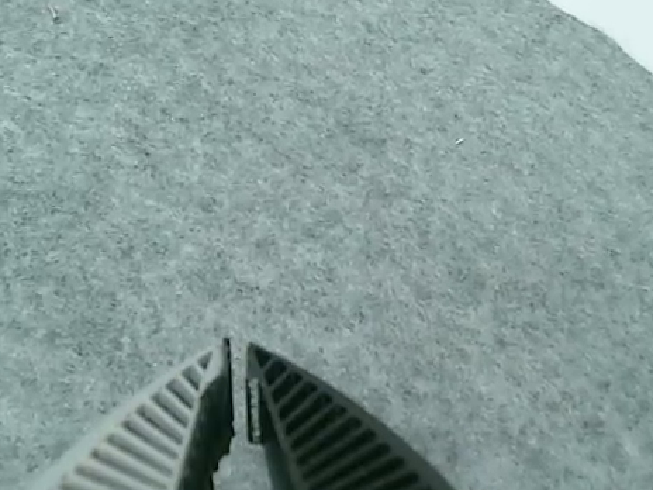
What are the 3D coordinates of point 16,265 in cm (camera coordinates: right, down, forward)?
(-9.0, 0.6, 18.3)

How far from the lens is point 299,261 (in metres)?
0.213

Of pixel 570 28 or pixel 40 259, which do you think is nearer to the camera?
pixel 40 259

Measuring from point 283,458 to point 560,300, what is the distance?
0.172 meters

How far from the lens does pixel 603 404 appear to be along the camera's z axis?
0.759 ft

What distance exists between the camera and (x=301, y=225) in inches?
8.59

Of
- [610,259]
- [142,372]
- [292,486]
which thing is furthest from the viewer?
[610,259]

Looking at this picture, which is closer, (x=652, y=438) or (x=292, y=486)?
(x=292, y=486)

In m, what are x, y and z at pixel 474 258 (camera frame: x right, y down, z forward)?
(0.054, 0.005, 0.236)

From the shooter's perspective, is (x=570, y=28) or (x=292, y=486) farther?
(x=570, y=28)

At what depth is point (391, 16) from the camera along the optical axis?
0.869ft

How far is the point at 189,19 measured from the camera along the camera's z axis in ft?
0.765

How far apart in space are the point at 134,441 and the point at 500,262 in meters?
0.172

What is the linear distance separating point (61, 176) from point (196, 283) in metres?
0.053

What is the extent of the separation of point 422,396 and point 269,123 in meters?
0.108

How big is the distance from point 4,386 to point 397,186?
5.69 inches

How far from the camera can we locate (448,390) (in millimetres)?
214

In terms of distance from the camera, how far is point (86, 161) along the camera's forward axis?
0.201 metres

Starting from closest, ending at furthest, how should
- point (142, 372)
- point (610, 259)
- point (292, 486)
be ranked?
point (292, 486) < point (142, 372) < point (610, 259)

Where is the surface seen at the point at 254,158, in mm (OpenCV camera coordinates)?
(-25, -30, 222)

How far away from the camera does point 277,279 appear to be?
20.8 cm

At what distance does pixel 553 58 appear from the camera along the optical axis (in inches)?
11.12

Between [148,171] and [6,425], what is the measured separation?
87 millimetres
